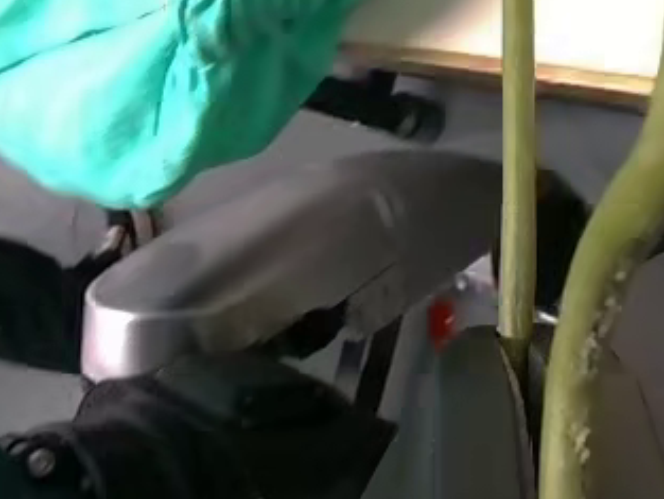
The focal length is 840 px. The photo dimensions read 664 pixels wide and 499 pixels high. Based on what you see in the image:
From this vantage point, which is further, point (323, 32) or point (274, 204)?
point (274, 204)

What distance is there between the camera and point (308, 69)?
188mm

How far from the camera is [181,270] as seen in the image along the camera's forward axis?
1.407 ft

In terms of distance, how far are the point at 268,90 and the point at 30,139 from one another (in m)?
0.093

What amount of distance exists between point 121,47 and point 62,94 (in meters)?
0.038

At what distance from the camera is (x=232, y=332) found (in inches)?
16.36

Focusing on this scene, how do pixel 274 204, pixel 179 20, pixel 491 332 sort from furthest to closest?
pixel 274 204, pixel 179 20, pixel 491 332

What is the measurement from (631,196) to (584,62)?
0.106 m

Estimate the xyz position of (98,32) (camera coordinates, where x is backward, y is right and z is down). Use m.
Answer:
(-0.226, -0.060, -0.056)

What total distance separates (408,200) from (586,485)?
44.2 centimetres

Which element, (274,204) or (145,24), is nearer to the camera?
(145,24)

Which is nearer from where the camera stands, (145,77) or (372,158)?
(145,77)

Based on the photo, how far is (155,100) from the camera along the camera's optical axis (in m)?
0.193

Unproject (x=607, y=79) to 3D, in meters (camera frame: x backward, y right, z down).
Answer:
(-0.151, 0.051, -0.032)

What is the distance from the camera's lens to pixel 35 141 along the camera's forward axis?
0.245 m

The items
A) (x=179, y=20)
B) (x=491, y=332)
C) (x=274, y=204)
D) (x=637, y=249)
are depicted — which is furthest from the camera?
(x=274, y=204)

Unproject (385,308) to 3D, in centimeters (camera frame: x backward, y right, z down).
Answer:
(-49.2, 3.2, 3.5)

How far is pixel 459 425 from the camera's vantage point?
7.1cm

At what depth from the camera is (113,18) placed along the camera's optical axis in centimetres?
22.0

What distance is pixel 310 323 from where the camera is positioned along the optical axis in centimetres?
45.0

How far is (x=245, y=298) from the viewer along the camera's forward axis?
42.0 centimetres

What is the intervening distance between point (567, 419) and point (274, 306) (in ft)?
1.215
